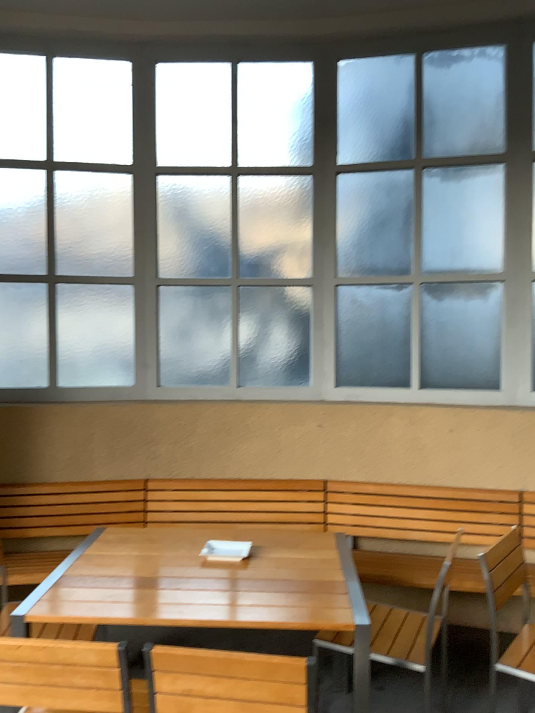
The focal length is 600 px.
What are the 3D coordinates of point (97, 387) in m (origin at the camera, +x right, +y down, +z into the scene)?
(-1.05, 0.24, 3.72)

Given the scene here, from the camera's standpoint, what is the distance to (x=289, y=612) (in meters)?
2.01

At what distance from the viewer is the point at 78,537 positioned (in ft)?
11.4

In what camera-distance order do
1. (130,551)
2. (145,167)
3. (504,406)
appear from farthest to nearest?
(145,167) > (504,406) > (130,551)

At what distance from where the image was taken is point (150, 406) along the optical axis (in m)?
3.67

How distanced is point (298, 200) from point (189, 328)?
3.49 feet

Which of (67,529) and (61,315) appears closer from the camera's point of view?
(67,529)

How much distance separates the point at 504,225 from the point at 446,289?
50cm

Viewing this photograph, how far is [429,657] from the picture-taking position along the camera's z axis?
10.2ft

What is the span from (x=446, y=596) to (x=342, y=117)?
2.94 metres

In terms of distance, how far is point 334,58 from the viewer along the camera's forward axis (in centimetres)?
369

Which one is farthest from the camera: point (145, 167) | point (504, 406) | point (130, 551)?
point (145, 167)

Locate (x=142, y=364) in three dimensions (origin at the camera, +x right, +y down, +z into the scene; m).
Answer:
(-0.78, 0.10, 3.76)

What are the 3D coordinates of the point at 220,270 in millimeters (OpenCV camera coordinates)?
(-293, -499, 3785)

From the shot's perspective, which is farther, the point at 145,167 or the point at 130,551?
the point at 145,167

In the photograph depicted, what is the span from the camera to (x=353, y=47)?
3648 mm

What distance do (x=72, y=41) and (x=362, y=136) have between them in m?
1.84

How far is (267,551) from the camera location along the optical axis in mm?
2566

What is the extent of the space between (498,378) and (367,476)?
97 centimetres

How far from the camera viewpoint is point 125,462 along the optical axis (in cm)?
361

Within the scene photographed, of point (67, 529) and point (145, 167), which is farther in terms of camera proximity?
point (145, 167)

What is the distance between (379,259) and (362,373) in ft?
2.37

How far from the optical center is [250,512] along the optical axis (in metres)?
3.54
